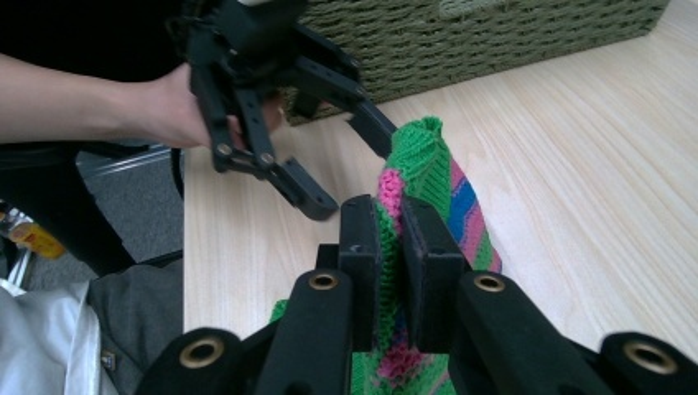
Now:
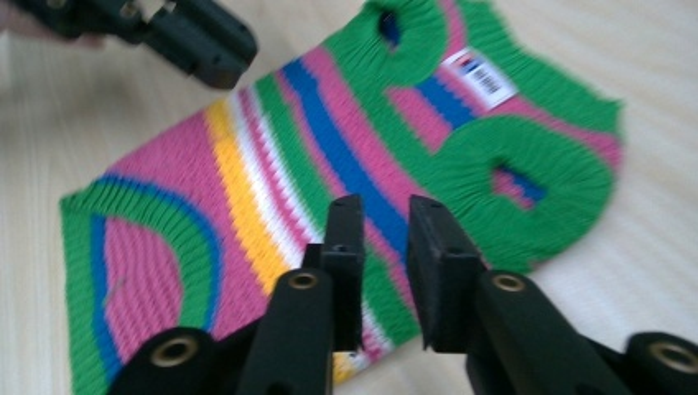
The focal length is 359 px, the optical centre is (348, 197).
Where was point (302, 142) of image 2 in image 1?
hidden
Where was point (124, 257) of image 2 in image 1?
hidden
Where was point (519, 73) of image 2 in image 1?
out of view
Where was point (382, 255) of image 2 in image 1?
out of view
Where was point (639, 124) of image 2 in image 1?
out of view
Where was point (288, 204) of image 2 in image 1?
hidden
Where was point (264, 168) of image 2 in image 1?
hidden
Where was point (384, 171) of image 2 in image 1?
hidden
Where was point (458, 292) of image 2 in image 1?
on the gripper
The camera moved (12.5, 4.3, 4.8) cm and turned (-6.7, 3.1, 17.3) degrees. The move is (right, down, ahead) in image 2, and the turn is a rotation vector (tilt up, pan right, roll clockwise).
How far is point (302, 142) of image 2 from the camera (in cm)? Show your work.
Same point in image 1: hidden, so can't triangulate
Depth: about 18.3 cm
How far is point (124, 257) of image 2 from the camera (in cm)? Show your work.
Same point in image 1: hidden, so can't triangulate
Depth: about 18.4 cm
